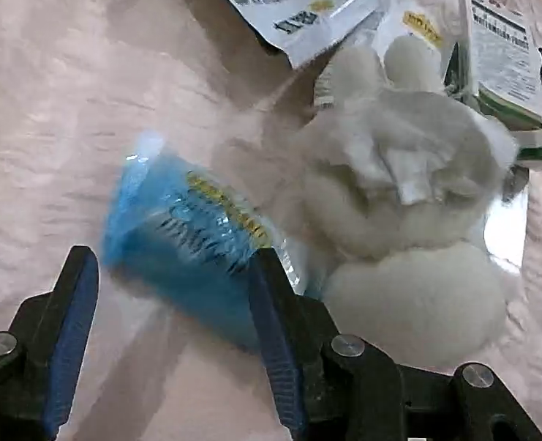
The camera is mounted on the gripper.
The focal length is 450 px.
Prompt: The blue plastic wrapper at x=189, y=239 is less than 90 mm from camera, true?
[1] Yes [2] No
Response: 2

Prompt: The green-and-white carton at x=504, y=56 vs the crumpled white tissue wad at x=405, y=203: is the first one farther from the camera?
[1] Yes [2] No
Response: 1

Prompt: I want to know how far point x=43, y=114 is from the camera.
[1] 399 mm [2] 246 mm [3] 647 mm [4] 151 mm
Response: 4

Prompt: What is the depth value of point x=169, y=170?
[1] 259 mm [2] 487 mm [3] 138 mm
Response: 3

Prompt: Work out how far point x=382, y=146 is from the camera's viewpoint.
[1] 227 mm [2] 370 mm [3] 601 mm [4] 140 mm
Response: 4

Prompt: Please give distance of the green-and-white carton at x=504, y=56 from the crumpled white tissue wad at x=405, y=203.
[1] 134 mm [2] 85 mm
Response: 1

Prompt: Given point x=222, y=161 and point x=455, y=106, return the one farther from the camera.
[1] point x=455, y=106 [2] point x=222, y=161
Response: 2

